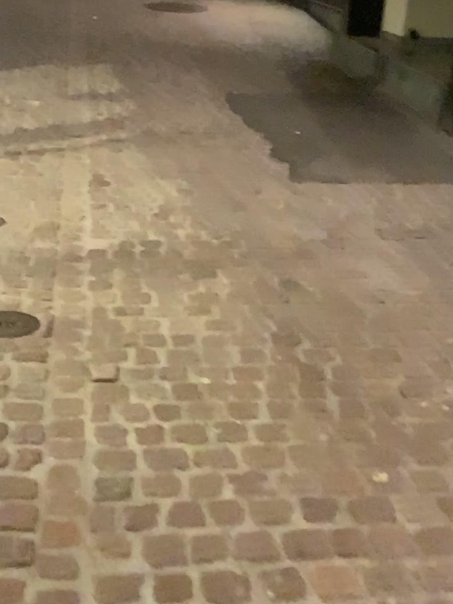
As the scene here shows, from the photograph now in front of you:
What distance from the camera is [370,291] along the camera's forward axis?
338 centimetres

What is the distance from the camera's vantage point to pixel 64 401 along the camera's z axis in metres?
2.59

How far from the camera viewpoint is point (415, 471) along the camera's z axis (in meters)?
2.38

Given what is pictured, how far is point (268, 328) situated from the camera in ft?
10.1

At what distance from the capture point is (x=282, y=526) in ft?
7.05

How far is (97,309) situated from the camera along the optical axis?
313 centimetres

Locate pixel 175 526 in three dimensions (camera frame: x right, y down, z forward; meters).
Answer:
(-0.11, 0.49, 2.13)

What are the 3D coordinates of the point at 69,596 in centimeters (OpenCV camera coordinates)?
(-31, 57, 191)

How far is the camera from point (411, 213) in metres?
4.18

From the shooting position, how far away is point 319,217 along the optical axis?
13.4 ft

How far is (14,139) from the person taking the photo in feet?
16.1

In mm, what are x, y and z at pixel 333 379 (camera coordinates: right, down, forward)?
(302, 219, 2792)

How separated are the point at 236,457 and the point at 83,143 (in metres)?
2.87
